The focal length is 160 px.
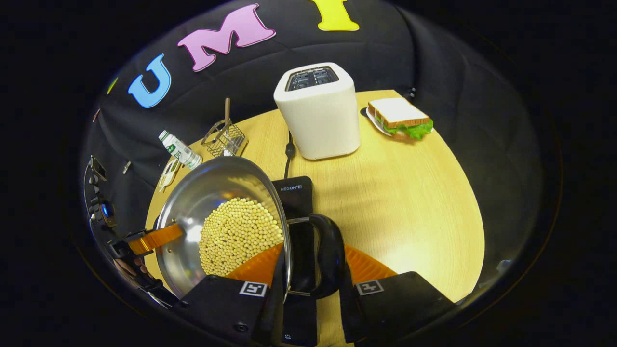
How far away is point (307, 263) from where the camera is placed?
0.520ft

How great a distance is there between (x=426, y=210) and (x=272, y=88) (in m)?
0.682

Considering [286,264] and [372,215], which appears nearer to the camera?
[286,264]

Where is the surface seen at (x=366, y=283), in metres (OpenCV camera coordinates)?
(0.032, 0.066, 0.062)

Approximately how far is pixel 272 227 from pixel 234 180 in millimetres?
99

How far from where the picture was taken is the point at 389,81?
0.517 meters

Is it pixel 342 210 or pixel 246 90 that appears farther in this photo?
pixel 246 90

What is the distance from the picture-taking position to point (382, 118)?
27.1 cm

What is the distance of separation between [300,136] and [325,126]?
0.161ft

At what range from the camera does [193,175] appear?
207 mm

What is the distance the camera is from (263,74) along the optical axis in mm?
465

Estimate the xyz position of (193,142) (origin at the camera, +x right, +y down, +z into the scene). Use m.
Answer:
(-0.650, -0.226, 0.670)

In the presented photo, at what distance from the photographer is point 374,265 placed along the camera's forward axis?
0.274ft

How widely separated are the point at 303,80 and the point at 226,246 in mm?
364

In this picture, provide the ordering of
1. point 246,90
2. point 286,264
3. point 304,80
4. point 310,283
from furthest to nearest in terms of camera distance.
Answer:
point 246,90
point 304,80
point 310,283
point 286,264

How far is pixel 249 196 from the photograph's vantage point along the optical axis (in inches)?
8.59

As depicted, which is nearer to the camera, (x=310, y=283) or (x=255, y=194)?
(x=310, y=283)

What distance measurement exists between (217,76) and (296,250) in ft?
2.349

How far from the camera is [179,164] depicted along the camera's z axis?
52.1cm

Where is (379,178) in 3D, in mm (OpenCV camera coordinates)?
(122, 1, 248)

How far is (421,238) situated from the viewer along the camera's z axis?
16.9cm

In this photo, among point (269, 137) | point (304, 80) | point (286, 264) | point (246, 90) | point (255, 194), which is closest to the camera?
point (286, 264)

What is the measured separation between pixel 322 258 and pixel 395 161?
0.788 ft
